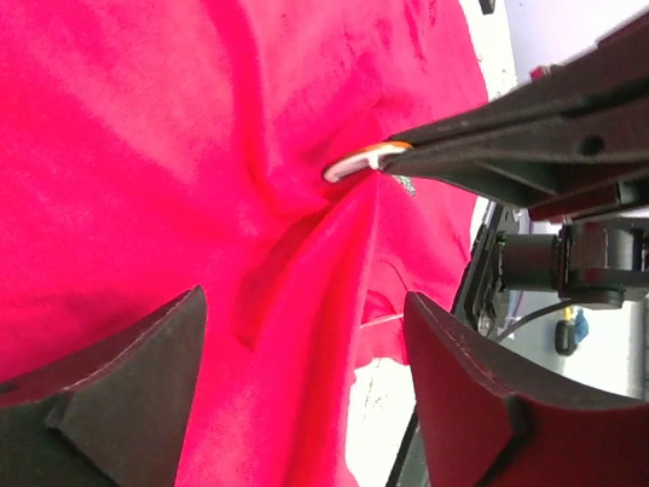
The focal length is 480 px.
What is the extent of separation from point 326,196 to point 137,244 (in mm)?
96

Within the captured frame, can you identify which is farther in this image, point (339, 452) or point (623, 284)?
point (623, 284)

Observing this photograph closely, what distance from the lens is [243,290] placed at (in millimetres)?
200

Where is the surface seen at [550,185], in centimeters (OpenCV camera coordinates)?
(10.1, -2.6, 21.0)

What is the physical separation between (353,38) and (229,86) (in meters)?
0.11

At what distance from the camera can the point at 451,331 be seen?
0.350 feet

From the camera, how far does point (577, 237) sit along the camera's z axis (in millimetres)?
455

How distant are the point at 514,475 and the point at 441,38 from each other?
38.5cm

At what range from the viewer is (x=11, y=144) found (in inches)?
5.05

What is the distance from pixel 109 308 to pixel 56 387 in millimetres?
81

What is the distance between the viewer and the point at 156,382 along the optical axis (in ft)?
0.34

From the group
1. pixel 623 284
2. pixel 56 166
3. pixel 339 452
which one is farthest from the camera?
pixel 623 284

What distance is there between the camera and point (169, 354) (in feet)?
0.37

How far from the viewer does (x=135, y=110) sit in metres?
0.16

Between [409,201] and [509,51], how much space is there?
0.38 meters

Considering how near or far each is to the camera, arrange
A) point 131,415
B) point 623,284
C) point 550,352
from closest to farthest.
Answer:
point 131,415, point 623,284, point 550,352

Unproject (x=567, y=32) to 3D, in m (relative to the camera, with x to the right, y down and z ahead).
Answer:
(0.314, -0.274, 0.606)

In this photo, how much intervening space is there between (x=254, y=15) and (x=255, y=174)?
6.8cm

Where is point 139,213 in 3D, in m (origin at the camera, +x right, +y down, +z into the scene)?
(-0.063, -0.010, 0.161)

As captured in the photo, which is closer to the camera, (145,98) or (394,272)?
(145,98)

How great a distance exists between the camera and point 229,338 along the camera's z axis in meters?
0.19

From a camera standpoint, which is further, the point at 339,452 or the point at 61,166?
the point at 339,452

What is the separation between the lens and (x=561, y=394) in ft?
0.23
